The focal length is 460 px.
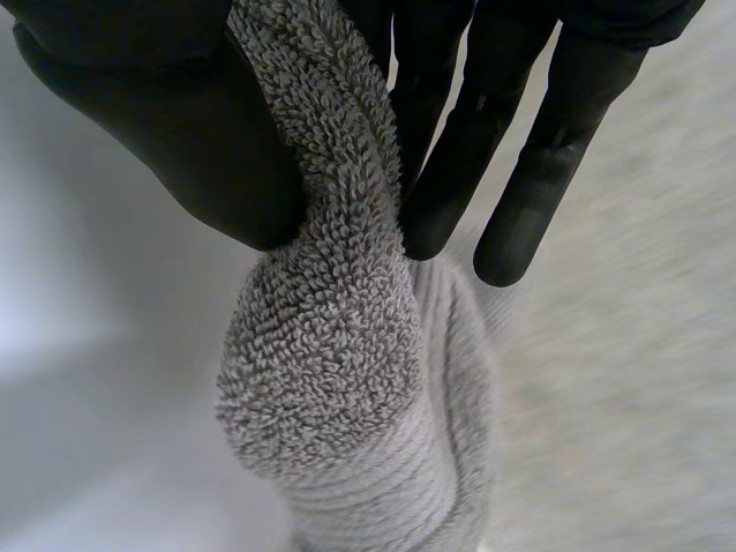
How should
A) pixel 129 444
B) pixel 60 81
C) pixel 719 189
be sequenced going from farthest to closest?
pixel 719 189
pixel 129 444
pixel 60 81

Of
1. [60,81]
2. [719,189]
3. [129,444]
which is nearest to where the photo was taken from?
[60,81]

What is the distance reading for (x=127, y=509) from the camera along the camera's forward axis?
227mm

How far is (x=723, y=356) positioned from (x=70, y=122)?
2.192ft

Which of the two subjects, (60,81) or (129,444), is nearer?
(60,81)

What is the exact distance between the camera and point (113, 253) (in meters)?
0.301

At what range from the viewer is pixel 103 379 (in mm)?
250

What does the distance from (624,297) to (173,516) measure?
1.678 ft

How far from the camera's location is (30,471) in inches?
7.85

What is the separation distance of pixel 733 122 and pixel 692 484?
0.406m

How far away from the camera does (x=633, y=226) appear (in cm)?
52.9

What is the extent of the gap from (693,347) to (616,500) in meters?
0.205

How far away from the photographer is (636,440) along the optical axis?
536mm

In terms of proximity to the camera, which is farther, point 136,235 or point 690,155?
point 690,155

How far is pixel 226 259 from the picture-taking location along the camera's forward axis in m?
0.409

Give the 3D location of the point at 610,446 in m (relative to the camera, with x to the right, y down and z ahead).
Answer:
(0.292, 0.205, 0.545)

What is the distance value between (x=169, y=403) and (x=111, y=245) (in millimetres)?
113

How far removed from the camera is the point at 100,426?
23.6 cm

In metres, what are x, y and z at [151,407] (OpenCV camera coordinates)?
(-0.129, 0.078, 0.269)

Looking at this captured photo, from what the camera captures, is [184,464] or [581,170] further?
[581,170]

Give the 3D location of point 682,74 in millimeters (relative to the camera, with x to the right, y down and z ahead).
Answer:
(353, -226, 507)

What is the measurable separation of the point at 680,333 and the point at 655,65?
0.307 m

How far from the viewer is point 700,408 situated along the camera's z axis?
513 millimetres
